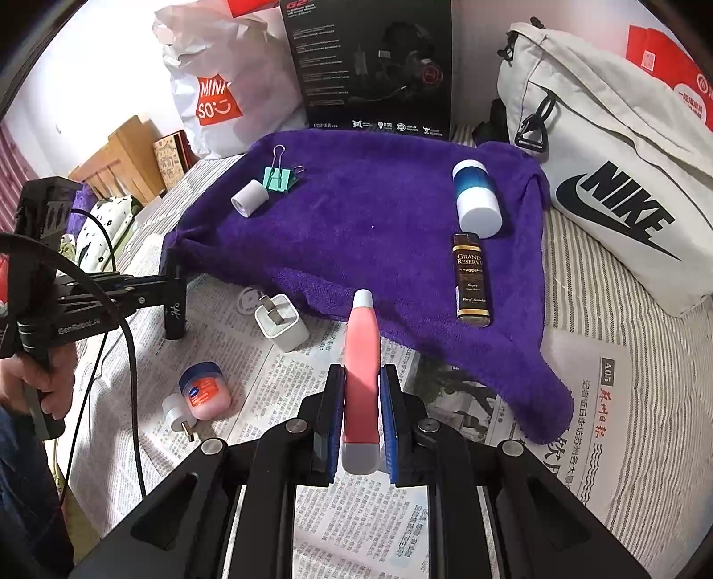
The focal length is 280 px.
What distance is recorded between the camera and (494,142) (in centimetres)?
23.4

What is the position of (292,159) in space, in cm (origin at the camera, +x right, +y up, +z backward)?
(-8.9, 18.3, -30.8)

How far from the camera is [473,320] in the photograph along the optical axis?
16.8 cm

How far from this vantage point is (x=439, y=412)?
0.15 m

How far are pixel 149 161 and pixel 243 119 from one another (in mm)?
610

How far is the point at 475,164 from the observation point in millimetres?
214

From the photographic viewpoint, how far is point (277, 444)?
0.220ft

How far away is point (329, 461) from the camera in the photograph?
0.218 feet

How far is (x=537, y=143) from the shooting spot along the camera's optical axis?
0.595ft

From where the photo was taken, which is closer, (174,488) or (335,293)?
(174,488)

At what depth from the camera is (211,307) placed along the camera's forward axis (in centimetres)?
21.8

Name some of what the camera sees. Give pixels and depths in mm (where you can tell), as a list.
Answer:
- white charger (281, 328): 167 mm
- blue-and-white bottle (476, 198): 190 mm
- small white adapter (176, 414): 146 mm
- brown-gold tube (471, 281): 181 mm
- grey Nike bag (615, 178)
- clear disc (250, 301)

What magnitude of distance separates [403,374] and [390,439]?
94mm

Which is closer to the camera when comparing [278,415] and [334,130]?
[278,415]

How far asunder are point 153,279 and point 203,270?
55 mm

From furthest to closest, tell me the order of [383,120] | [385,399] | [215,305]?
[383,120], [215,305], [385,399]

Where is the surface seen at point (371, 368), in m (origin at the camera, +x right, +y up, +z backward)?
(0.004, -0.029, -0.118)

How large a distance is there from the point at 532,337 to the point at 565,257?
0.426ft
